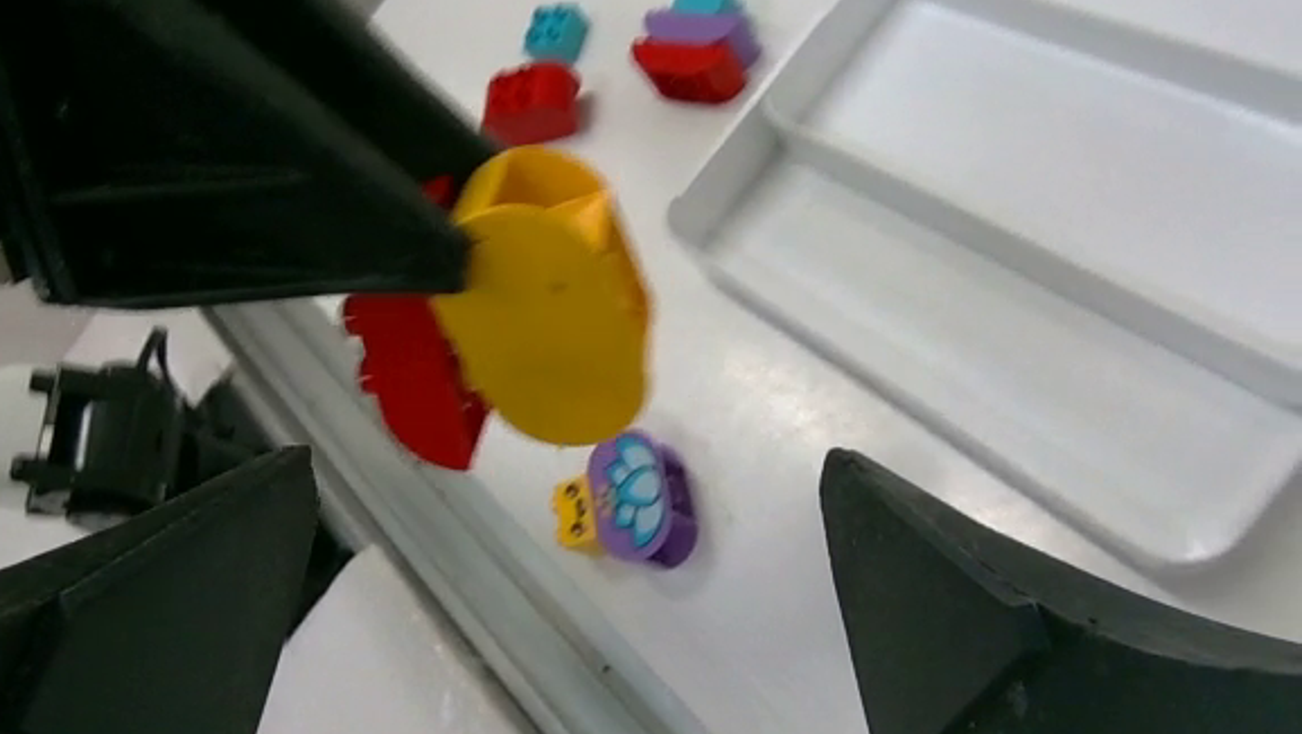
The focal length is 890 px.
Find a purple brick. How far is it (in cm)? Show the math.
Location: (682, 28)
Edge pixels: (651, 11), (757, 43)
Size in the image = sqrt((757 - 651)^2 + (43 - 11)^2) = 111 px
True size ≈ 6.4 cm
Depth = focal length * true size / size in the image = 890 * 6.4 / 111 = 51.3 cm
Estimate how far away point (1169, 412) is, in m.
0.333
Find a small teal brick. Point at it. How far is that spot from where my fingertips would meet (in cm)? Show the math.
Where the fingertips would meet: pixel (564, 469), depth ≈ 14.9 cm
Small teal brick: pixel (558, 32), depth ≈ 55.6 cm
Forward = object depth - fingertip depth = 55.6 - 14.9 = 40.7 cm
Right of the fingertips ≈ -2.0 cm
Down from the fingertips ≈ -22.2 cm
Distance = sqrt(forward^2 + right^2 + down^2) = sqrt(40.7^2 + (-2.0)^2 + (-22.2)^2) = 46.4 cm
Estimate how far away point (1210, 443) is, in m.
0.323
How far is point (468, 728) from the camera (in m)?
0.435
